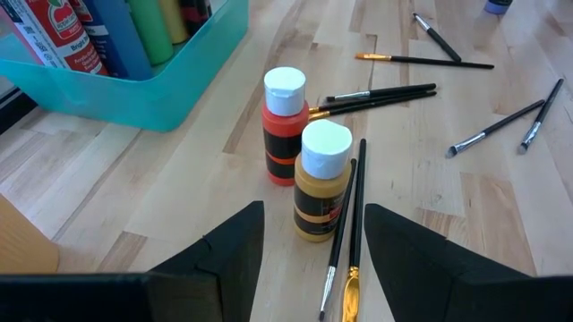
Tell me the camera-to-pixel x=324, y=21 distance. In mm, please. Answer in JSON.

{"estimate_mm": 432}

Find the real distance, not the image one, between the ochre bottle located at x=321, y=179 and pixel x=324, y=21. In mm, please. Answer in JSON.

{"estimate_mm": 345}

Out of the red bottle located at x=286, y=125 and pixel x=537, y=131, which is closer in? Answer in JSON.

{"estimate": "red bottle located at x=286, y=125"}

